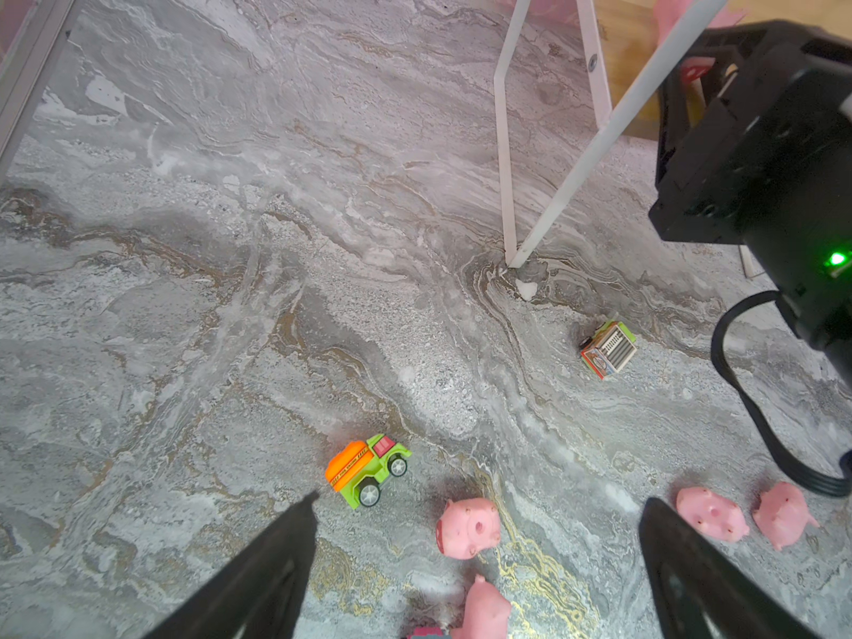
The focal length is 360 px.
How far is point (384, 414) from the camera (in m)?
0.264
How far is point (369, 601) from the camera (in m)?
0.231
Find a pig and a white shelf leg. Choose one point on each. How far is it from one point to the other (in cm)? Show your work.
Pig: at (469, 522), depth ≈ 23.3 cm
White shelf leg: at (639, 87), depth ≈ 15.8 cm
Offset across the image ≈ 23.4 cm
Depth offset = 23.3 - 15.8 = 7.5 cm
Distance = √(offset across the image² + depth offset²) = √(23.4² + 7.5²) = 24.6 cm
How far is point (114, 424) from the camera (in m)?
0.222
